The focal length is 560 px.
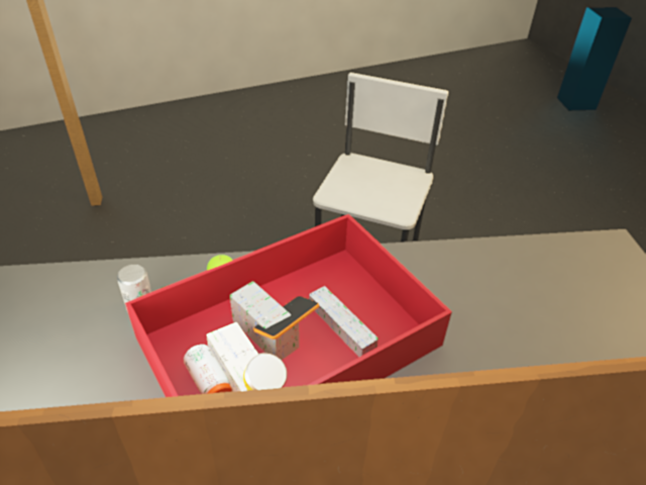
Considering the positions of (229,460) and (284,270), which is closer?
(229,460)

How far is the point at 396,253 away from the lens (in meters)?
1.543

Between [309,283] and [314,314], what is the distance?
0.107 metres

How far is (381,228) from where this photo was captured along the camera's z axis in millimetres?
2910

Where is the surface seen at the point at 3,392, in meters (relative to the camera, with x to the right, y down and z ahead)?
(-0.680, 0.319, 1.183)

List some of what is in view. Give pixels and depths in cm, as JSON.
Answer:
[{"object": "phone", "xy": [288, 322], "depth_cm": 121.4}, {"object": "box", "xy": [344, 322], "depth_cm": 129.6}, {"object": "can", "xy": [264, 373], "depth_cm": 109.7}]

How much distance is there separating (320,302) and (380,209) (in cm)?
101.7

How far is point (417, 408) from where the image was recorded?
0.711 metres

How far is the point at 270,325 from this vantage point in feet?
3.985

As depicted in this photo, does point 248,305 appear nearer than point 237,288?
Yes

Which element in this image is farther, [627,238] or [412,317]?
[627,238]

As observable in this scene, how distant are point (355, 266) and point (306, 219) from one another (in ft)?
4.842

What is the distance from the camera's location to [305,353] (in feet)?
4.191

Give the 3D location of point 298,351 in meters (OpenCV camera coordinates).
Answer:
(-0.057, 0.250, 1.281)

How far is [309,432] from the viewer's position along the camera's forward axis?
72.0 cm

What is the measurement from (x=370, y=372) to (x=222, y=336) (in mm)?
331

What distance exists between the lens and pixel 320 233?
1.443 m

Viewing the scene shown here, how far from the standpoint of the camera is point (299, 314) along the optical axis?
123.5cm
